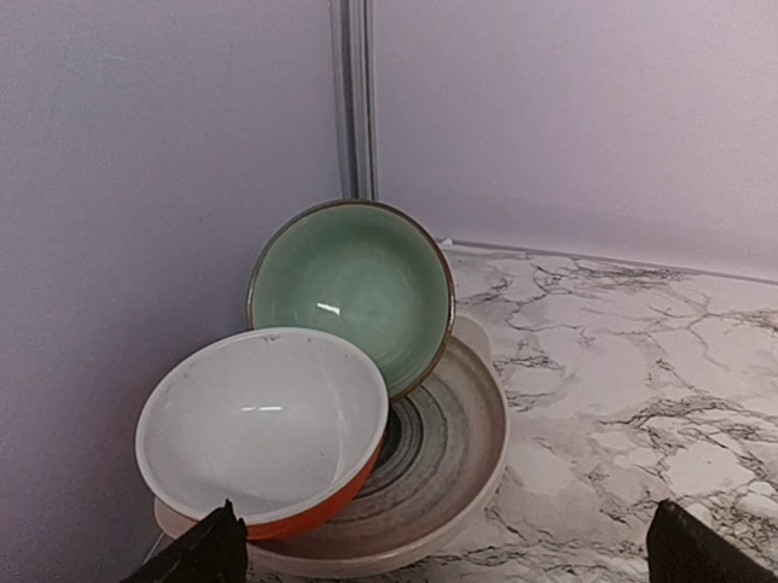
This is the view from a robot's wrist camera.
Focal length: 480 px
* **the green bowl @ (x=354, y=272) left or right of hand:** left
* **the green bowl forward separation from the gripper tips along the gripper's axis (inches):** 8.1
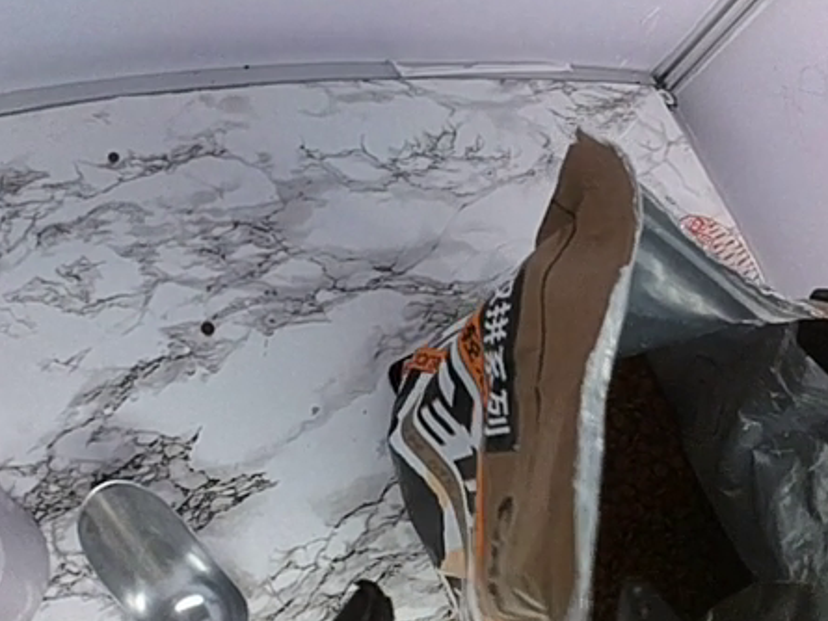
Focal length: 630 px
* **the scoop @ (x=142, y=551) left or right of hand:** left
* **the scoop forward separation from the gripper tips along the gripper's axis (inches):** 5.1
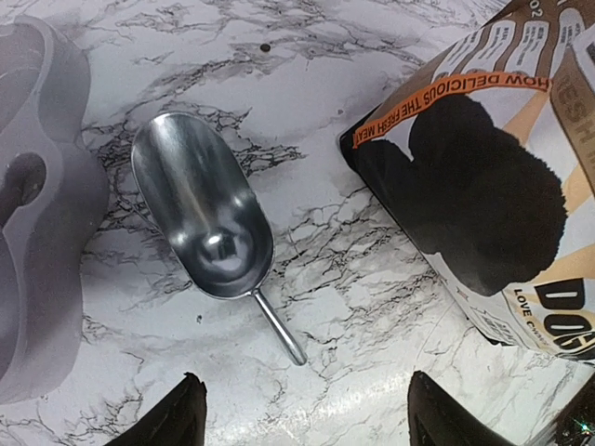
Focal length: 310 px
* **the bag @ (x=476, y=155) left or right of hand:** right
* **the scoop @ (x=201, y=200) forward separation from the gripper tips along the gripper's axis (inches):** 3.9
